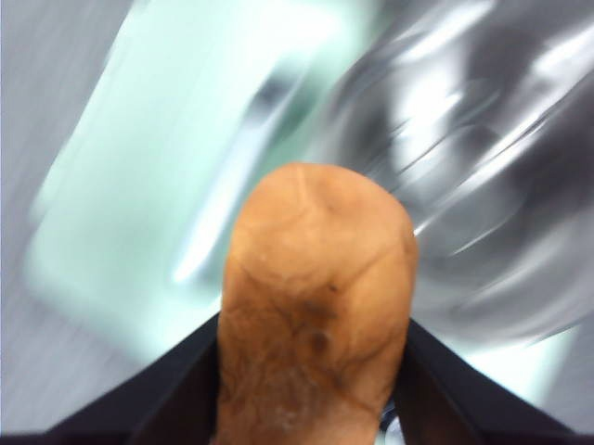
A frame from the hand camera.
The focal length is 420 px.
Operator: Compare the spot at (497,406) with the spot at (238,328): which one is closer to the camera?
Robot: the spot at (497,406)
Operator: Camera-to-spot at (328,341) range?
Robot: roughly 91 mm
Operator: Is the spot at (563,391) located more distant from the camera compared to the spot at (378,127)?
Robot: yep
